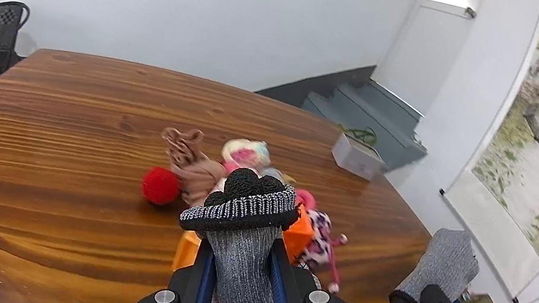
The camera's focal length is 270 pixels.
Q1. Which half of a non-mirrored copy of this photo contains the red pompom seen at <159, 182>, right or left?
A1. Left

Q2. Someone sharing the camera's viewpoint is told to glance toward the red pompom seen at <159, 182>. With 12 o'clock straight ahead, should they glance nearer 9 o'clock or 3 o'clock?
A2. 9 o'clock

